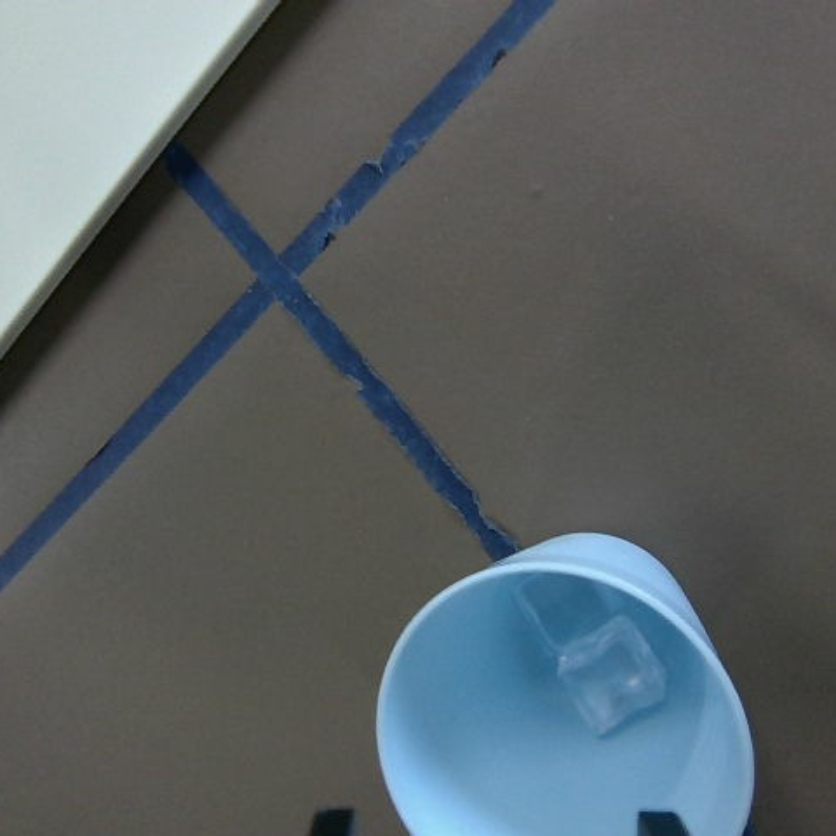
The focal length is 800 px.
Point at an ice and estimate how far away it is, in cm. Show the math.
Position in the image: (608, 669)
Endpoints: (556, 662), (632, 620)
Size in the image = sqrt((632 - 556)^2 + (662 - 620)^2) = 87 px
Actual size: about 2.5 cm
Depth = focal length * actual size / size in the image = 800 * 2.5 / 87 = 23.0 cm
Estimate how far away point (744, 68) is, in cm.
21.8
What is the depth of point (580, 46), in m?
0.231
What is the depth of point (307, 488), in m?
0.267
